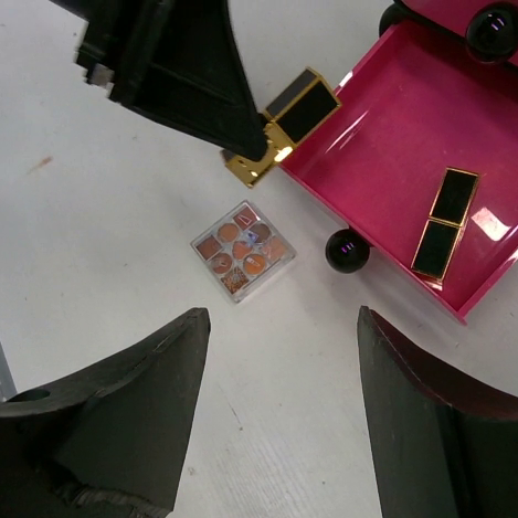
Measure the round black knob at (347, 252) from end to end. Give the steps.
True span ≈ 2.9 cm
Edge pixels: (331, 236), (361, 267)
Span in pixels = √((361 − 331)² + (267 − 236)²) = 43 px
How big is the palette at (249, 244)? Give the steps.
True span ≈ 6.8 cm
Edge pixels: (212, 274), (272, 226)
Span in pixels = √((272 − 212)² + (274 − 226)²) = 77 px
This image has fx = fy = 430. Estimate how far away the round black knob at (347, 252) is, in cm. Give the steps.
Depth = focal length × true span / span in pixels = 430 × 2.9 / 43 = 29.0 cm
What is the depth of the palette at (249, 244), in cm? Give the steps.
Depth = focal length × true span / span in pixels = 430 × 6.8 / 77 = 38.0 cm
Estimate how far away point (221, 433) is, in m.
0.33
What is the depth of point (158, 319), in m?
0.38
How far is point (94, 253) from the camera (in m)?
0.41
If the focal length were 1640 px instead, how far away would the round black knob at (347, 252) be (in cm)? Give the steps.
Depth = focal length × true span / span in pixels = 1640 × 2.9 / 43 = 110.6 cm
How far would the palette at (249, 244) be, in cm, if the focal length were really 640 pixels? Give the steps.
Depth = focal length × true span / span in pixels = 640 × 6.8 / 77 = 56.5 cm
